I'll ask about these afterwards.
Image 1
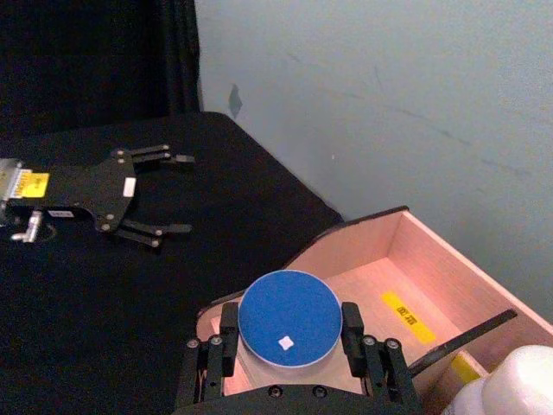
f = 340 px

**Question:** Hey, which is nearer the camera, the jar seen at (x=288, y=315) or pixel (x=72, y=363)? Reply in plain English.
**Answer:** The jar seen at (x=288, y=315) is closer to the camera.

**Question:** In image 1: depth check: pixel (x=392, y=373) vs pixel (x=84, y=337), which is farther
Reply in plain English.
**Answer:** The farther one is pixel (x=84, y=337).

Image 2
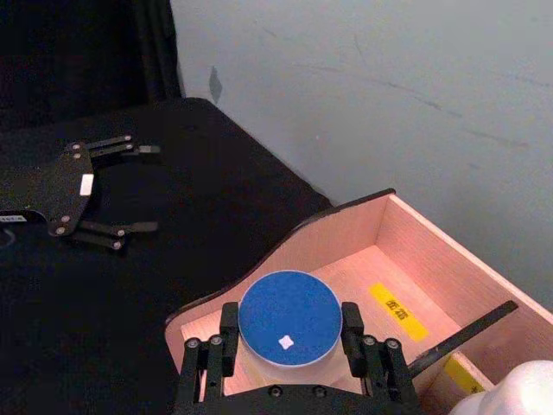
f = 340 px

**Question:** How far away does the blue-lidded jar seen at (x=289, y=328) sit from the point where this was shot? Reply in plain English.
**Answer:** Approximately 15.1cm.

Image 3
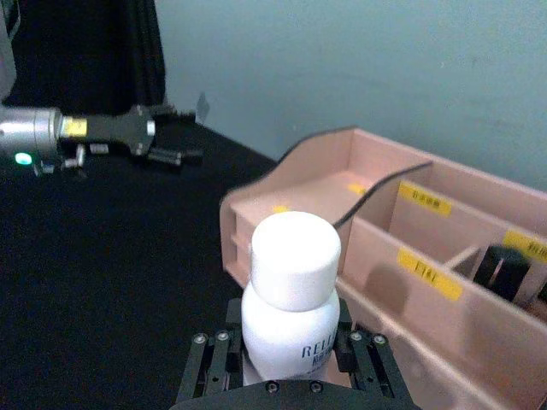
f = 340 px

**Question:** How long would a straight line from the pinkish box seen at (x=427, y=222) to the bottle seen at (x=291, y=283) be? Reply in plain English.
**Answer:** It comes to 22.3cm.

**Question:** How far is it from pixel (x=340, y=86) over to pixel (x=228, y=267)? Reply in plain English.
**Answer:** They're about 31.6cm apart.

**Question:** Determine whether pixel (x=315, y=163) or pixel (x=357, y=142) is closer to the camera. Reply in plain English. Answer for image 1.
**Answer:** Pixel (x=357, y=142), by the look of it.

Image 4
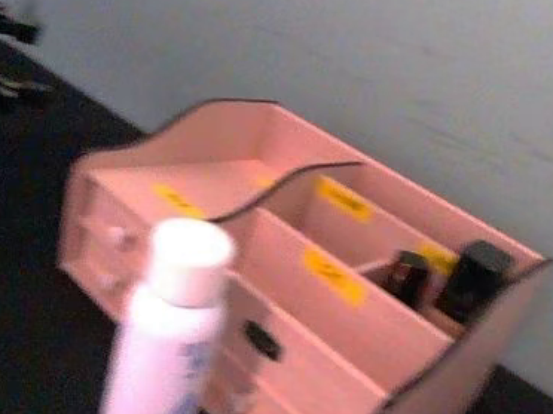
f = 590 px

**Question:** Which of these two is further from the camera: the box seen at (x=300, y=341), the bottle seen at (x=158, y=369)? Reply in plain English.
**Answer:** It's the box.

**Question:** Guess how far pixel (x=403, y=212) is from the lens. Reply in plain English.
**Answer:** 45.0cm or so.

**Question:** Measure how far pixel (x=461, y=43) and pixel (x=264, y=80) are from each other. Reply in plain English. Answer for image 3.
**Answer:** Approximately 35.3cm.

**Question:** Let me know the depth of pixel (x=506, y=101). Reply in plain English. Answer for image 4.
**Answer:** Estimated at 48.1cm.

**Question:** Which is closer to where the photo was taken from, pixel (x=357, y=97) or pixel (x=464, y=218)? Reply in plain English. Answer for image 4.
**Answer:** I'd say pixel (x=464, y=218).

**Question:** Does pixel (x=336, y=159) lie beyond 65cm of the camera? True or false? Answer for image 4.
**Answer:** false

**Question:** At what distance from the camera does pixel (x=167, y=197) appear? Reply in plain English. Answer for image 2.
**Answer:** Somewhere near 48.0cm.

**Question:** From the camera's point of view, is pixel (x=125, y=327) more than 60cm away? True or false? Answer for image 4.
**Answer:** false

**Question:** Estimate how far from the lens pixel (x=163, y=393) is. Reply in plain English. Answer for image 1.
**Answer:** 28.9cm or so.

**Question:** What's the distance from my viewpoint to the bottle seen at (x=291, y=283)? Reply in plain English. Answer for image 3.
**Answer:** Estimated at 11.5cm.

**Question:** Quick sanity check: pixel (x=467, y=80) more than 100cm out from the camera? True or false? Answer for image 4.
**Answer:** false

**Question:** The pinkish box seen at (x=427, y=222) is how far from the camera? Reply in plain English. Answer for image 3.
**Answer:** Approximately 29.5cm.

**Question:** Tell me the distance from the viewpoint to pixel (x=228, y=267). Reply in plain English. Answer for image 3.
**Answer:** 37.2cm.

